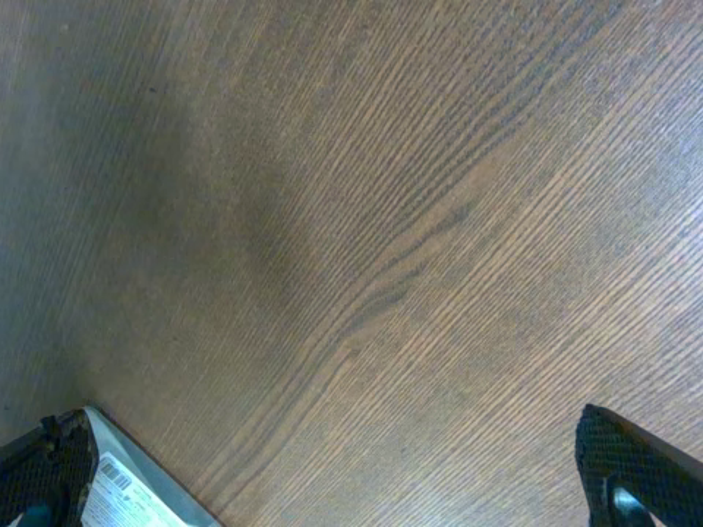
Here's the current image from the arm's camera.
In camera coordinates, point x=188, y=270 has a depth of 11.3 inches.
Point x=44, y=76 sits 11.3 inches from the camera.
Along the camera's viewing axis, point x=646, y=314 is 8.5 inches out.
